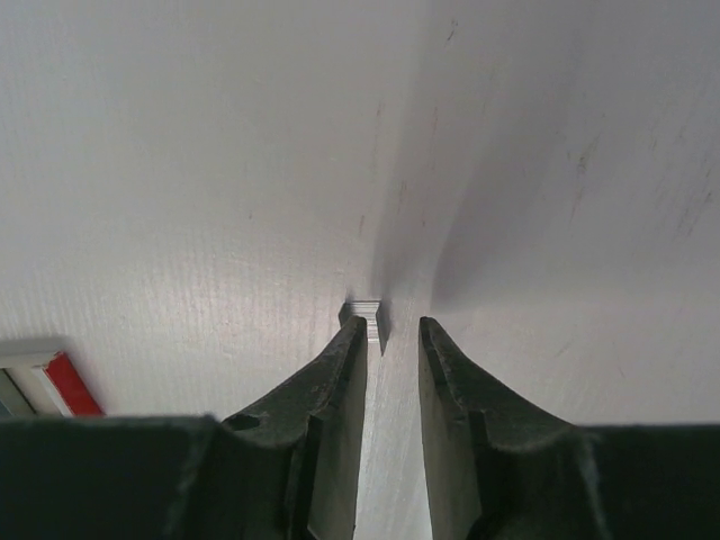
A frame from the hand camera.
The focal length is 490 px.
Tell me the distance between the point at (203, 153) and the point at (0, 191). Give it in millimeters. 78 millimeters
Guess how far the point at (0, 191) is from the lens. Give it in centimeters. 17.1 centimeters
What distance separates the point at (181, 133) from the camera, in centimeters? 14.6 centimeters
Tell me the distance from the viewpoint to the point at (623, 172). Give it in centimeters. 12.4 centimeters
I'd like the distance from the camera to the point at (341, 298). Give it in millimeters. 162 millimeters
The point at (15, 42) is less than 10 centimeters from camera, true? Nope
